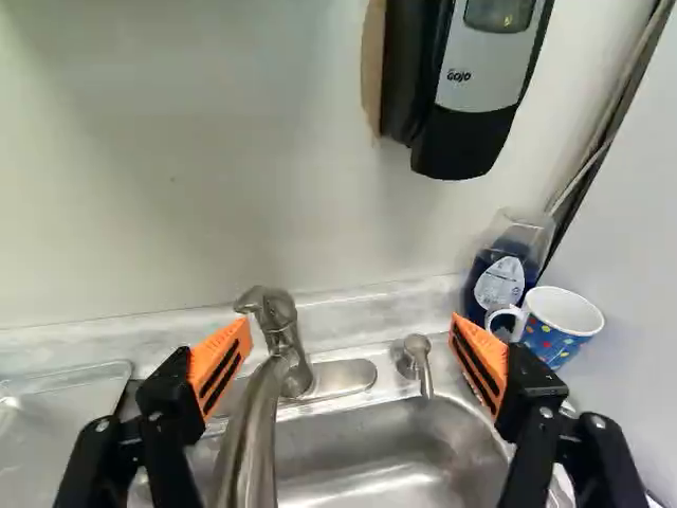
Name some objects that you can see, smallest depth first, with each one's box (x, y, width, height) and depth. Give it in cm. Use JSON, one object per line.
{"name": "metal faucet", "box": [208, 286, 105, 222], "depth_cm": 15.3}
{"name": "black soap dispenser", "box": [381, 0, 173, 180], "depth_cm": 19.8}
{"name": "polka dot mug", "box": [486, 286, 119, 84], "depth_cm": 31.9}
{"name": "blue dish soap bottle", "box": [462, 208, 93, 129], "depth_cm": 35.9}
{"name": "metal faucet", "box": [396, 334, 38, 66], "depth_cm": 40.7}
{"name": "stainless steel sink", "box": [187, 335, 324, 173], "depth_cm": 43.4}

